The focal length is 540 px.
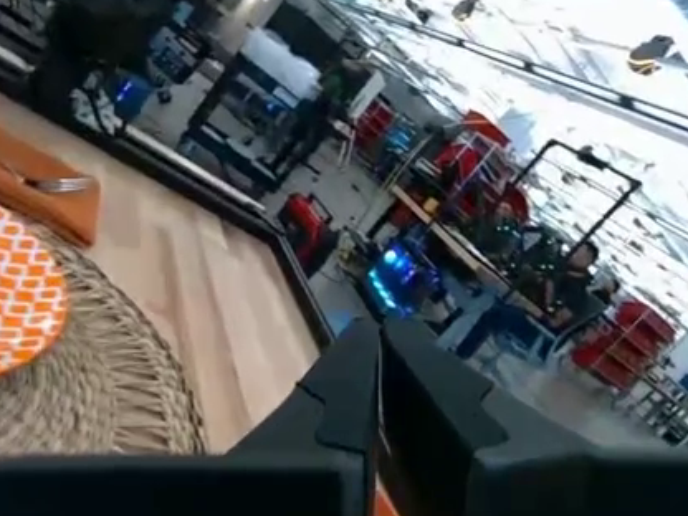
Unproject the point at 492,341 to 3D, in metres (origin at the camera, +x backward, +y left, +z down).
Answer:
(-2.948, -0.797, 0.449)

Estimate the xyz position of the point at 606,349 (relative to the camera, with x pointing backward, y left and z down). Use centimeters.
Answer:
(-332.4, -158.7, 55.5)

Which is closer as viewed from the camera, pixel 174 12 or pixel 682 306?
pixel 174 12

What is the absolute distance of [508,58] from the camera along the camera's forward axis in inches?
151.85

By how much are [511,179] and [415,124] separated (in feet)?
2.38

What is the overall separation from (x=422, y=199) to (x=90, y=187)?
9.413 ft

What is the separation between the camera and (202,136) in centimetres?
293.6

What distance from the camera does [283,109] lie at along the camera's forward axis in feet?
10.22

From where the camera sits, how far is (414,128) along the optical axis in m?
3.62

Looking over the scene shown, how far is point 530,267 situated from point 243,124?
5.913ft

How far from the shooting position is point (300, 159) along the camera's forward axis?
3187 mm

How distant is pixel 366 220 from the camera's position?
11.428 feet

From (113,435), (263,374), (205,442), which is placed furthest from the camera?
(263,374)

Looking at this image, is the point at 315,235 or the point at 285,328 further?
the point at 315,235

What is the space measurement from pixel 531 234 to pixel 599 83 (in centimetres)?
130.0

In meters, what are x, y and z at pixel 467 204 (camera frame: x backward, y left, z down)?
(-3.375, -0.761, -0.334)

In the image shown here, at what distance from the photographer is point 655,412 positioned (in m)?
3.12

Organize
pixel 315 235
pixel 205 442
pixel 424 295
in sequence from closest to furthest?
pixel 205 442, pixel 315 235, pixel 424 295

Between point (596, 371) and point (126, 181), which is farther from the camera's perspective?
point (596, 371)

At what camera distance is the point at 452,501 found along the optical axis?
65 mm

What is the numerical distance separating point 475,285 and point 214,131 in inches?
64.99

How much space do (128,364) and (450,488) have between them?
347mm

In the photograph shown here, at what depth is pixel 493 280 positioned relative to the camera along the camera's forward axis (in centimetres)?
280.9
